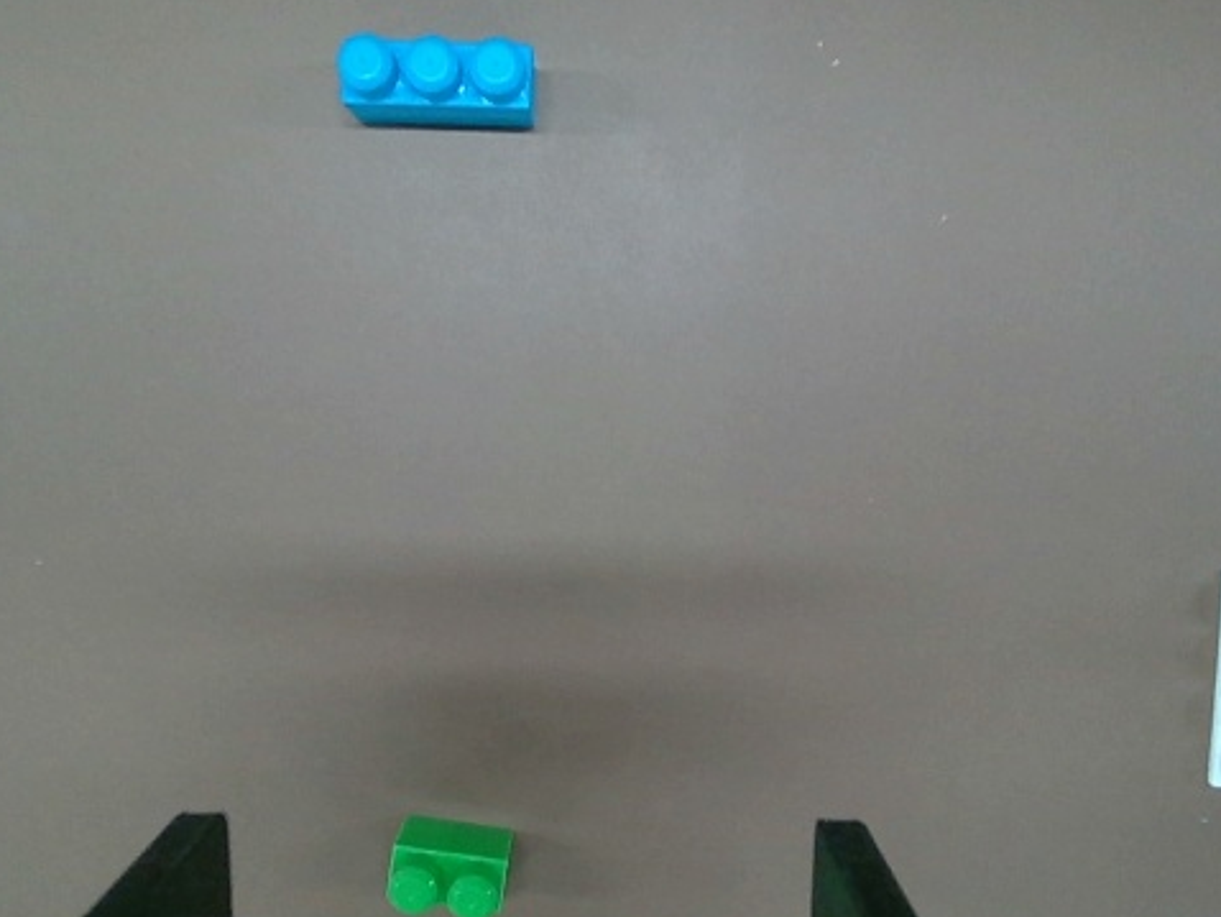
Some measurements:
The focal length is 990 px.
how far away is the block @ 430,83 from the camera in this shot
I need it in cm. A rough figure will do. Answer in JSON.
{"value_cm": 47}
